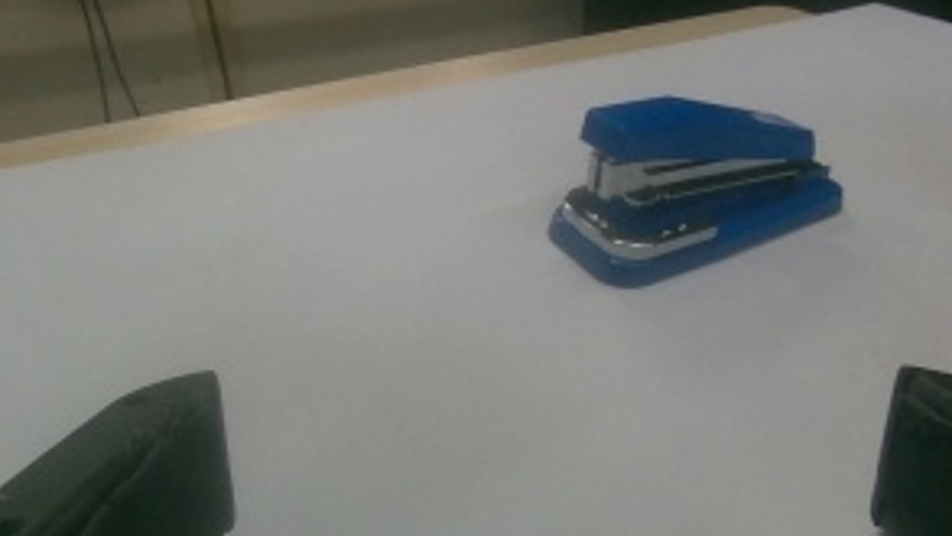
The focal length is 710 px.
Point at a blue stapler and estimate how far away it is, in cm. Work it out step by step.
Location: (706, 180)
Edges: (555, 217), (810, 132)
Span in the image = sqrt((810 - 555)^2 + (217 - 132)^2) = 269 px
Physical span: about 11.6 cm
Distance = focal length * physical span / span in the image = 710 * 11.6 / 269 = 30.6 cm
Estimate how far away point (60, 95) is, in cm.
122.9
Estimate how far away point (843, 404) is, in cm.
22.7
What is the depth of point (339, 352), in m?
0.24
